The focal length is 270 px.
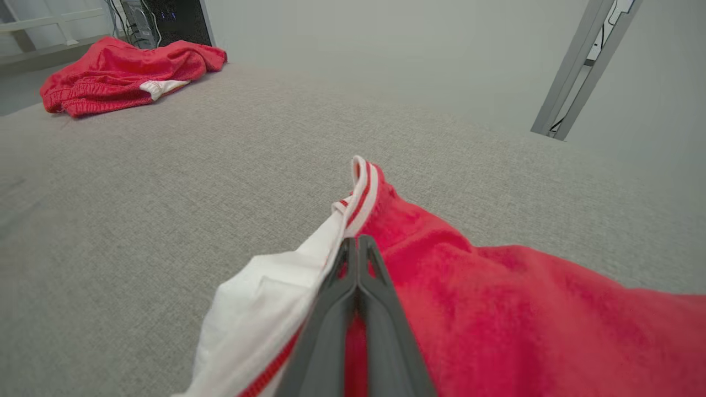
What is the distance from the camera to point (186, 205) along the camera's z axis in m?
0.189

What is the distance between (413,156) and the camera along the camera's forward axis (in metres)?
0.242

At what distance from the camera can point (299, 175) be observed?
21.5 cm

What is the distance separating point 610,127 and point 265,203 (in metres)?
0.598

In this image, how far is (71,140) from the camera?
10.50 inches

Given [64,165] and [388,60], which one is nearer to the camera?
[64,165]

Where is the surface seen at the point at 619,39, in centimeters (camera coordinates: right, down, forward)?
(41.6, -24.7, 39.9)

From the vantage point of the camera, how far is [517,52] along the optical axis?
1.578 feet

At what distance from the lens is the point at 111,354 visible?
4.76 inches

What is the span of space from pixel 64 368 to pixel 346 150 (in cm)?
22.0

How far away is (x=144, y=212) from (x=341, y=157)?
0.151m

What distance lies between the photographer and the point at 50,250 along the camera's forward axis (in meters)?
0.164

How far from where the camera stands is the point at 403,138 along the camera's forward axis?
0.882 ft

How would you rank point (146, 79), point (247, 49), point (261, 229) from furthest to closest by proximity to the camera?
point (247, 49) → point (146, 79) → point (261, 229)

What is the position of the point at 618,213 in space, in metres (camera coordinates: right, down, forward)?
(0.197, 0.012, 0.195)

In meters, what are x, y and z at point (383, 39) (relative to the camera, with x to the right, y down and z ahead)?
(0.067, -0.352, 0.598)

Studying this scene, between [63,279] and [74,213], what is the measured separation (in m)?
0.059

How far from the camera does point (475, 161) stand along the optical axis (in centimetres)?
24.0

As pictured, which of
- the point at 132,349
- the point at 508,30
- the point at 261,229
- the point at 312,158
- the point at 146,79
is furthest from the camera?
the point at 508,30

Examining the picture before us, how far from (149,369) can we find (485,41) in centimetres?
62.8

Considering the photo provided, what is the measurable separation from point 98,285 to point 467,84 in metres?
0.622

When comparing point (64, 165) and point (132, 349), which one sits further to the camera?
point (64, 165)

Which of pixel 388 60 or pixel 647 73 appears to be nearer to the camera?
pixel 647 73
